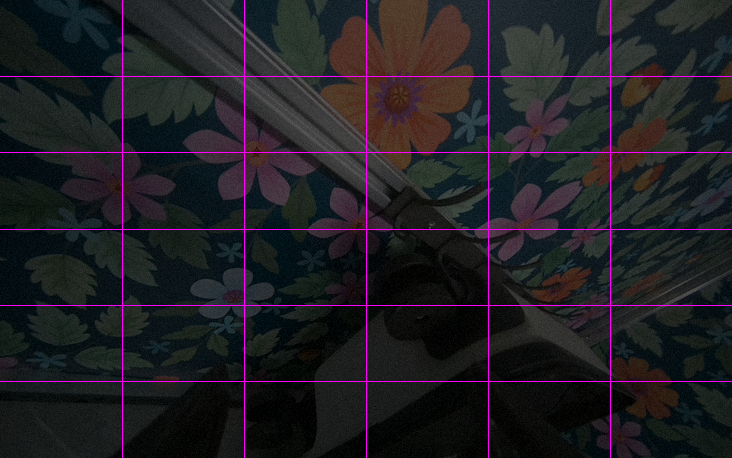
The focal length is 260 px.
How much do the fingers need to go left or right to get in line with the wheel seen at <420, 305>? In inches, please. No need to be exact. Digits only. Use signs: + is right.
2
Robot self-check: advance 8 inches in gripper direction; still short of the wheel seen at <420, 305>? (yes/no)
no
